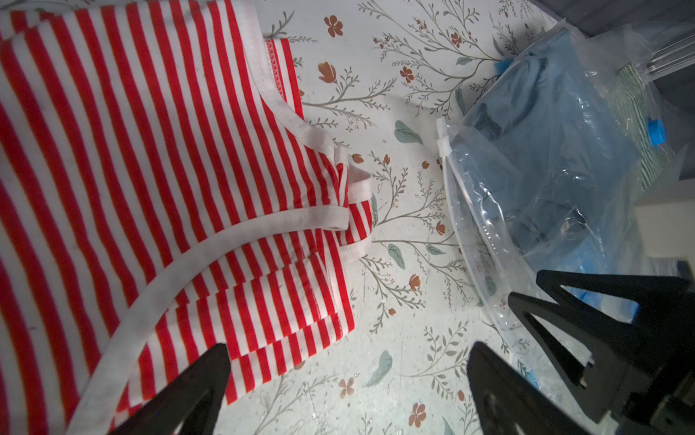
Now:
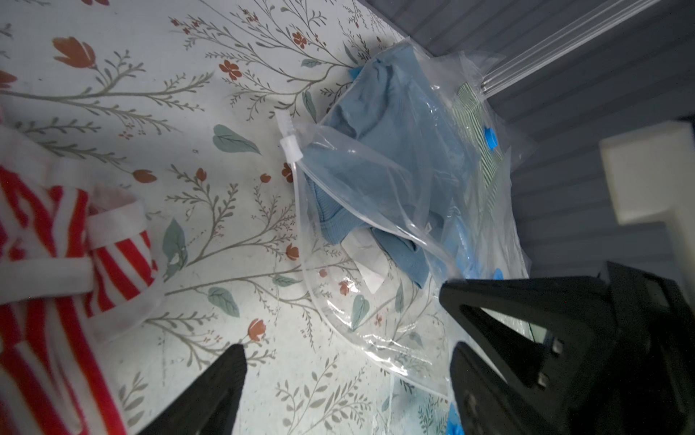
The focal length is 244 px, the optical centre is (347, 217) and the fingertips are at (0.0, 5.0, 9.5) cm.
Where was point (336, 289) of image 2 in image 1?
[472, 266]
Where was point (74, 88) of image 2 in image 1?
[326, 97]
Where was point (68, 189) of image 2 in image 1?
[345, 166]
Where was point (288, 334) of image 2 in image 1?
[434, 293]
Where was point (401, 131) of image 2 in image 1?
[547, 126]
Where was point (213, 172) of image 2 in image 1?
[394, 158]
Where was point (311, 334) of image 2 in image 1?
[450, 298]
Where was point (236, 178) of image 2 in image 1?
[407, 163]
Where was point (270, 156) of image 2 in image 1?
[429, 146]
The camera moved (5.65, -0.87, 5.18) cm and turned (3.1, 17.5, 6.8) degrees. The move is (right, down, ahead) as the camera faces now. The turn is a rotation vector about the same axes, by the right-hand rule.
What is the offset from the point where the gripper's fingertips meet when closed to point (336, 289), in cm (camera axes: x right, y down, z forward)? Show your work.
Match in image 1: (472, 266)
Lens distortion: small
Corrected for the turn = (472, 266) rotated by (-3.1, -17.5, -6.8) degrees = (394, 265)
Parallax in x = 394 - 336 = 58 px
Pixels from centre = 394 - 347 = 47 px
Depth = (focal length * move right - pixels from centre * move ahead) / parallax = (244 * 5.65 - 47 * 5.18) / 58 = (1378.6 - 243.46) / 58 = 1135.14 / 58 = 19.6 cm
Right of the camera ≈ -0.9 cm
Down from the camera ≈ 5.5 cm
From the fingertips = (right, down, depth) - fingertips = (-0.9, 5.5, 19.6) - (0.0, 5.0, 9.5) = (-0.9, 0.5, 10.1) cm
Between the fingers? no
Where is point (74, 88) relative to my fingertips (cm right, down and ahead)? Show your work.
Match in image 1: (326, 97)
Lens distortion: small
Corrected for the turn = (326, 97) rotated by (-3.1, -17.5, -6.8) degrees = (233, 112)
Parallax in x = 233 - 74 = 159 px
Pixels from centre = 233 - 347 = -114 px
Depth = (focal length * move right - pixels from centre * move ahead) / parallax = (244 * 5.65 - (-114) * 5.18) / 159 = (1378.6 - (-590.52)) / 159 = 1969.12 / 159 = 12.4 cm
Right of the camera ≈ -13.9 cm
Down from the camera ≈ -6.1 cm
From the fingertips = (right, down, depth) - fingertips = (-13.9, -6.1, 12.4) - (0.0, 5.0, 9.5) = (-13.9, -11.1, 2.9) cm
Between the fingers? no
